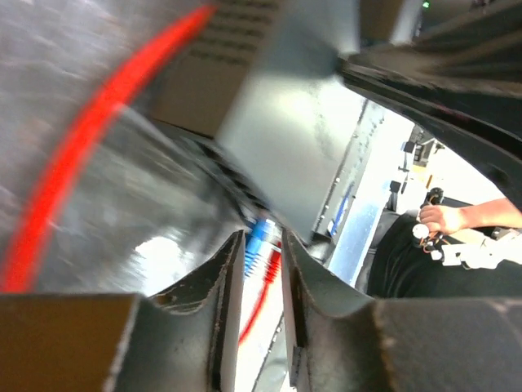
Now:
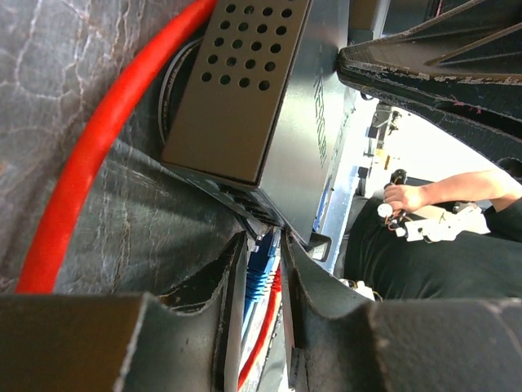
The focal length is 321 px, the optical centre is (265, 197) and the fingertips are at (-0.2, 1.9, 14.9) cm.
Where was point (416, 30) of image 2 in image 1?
[418, 40]
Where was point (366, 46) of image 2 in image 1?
[370, 52]
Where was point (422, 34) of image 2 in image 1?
[425, 44]
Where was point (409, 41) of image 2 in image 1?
[412, 50]
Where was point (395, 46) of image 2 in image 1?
[399, 55]
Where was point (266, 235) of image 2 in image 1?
[259, 221]
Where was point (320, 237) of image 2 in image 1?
[322, 236]
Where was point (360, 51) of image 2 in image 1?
[363, 56]
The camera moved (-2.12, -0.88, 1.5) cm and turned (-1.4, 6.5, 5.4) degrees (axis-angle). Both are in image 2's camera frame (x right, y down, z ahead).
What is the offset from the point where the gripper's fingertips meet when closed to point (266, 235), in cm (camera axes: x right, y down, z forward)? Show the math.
In image 1: (259, 221)
Lens distortion: small
With the camera's turn undone = (259, 221) rotated by (1.4, -6.5, -5.4) degrees = (224, 215)
Shift in x = 224 - 266 = -42 px
Pixels from centre = 224 - 265 = -41 px
Depth = (focal length * move right - pixels from centre * move ahead) / shift = (321 * (-2.12) - (-41) * 1.5) / (-42) = (-680.52 - (-61.5)) / (-42) = -619.02 / (-42) = 14.7 cm
Right of the camera = (x - centre x) * depth / focal length = (266 - 265) * 14.7 / 321 = 0.0 cm
Down from the camera = (y - centre y) * depth / focal length = (235 - 197) * 14.7 / 321 = 1.7 cm
Offset = (right, down, depth) - fingertips = (0.0, 1.7, 14.7) - (-0.2, 1.9, 14.9) = (0.2, -0.2, -0.2) cm
If I closed now, would that point be between the fingertips? yes
